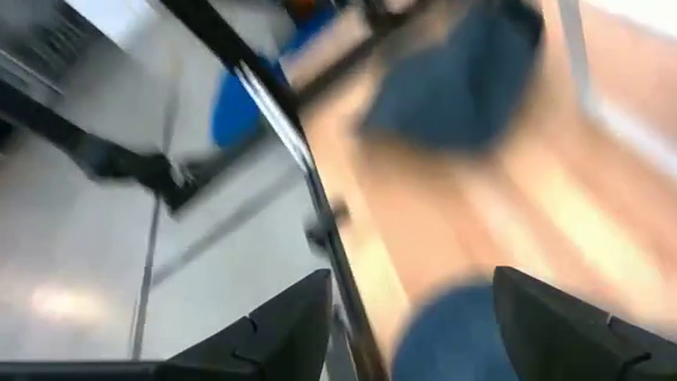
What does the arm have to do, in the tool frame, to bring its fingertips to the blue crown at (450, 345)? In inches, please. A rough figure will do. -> 2 in to the right; 5 in down; 5 in forward
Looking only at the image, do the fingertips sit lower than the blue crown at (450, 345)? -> no
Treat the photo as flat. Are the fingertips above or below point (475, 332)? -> above
